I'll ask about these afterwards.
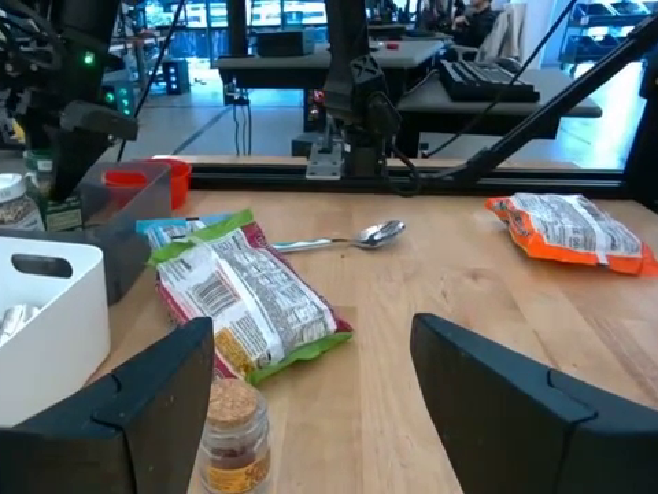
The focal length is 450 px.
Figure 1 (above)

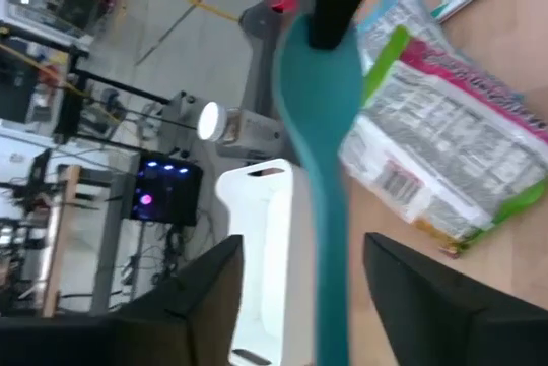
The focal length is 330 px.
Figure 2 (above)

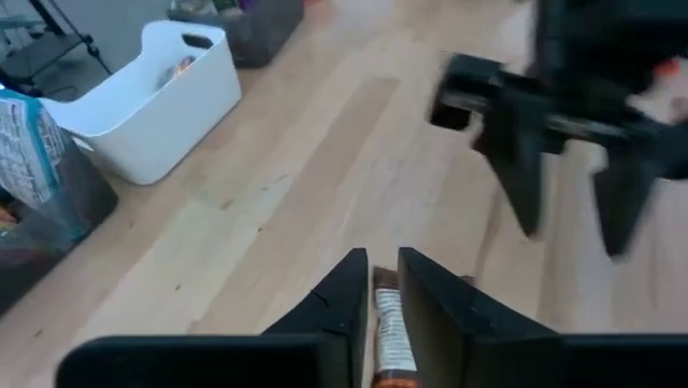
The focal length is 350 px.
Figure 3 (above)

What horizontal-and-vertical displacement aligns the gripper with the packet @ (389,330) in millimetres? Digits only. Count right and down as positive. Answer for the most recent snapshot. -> (19, 113)
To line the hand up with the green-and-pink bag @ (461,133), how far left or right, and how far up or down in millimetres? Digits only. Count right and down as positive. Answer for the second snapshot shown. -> (115, -15)
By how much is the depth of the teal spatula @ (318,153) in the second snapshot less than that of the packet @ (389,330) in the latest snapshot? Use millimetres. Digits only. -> 136
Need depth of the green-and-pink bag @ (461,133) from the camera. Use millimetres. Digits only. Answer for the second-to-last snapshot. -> 215
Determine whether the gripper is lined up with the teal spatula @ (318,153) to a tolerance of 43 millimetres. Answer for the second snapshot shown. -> Yes.
